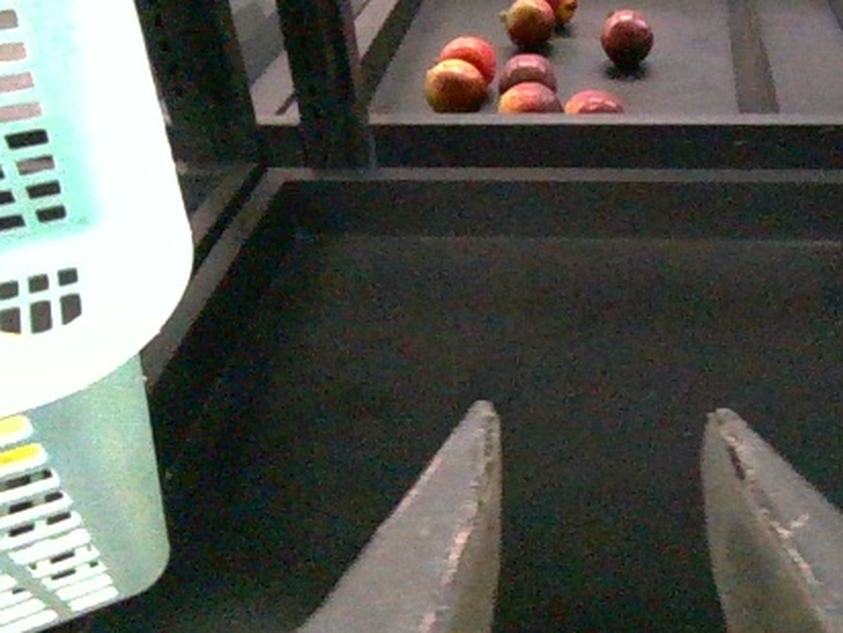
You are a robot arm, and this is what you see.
Q1. Could you work out how far sideways the hand needs to shift to line up with the basket at x=35, y=241?
A1. I'd say 0.263 m to the left.

Q2. How much does the wrist need to advance for the fingertips to be even with the basket at x=35, y=241?
A2. 0.282 m.

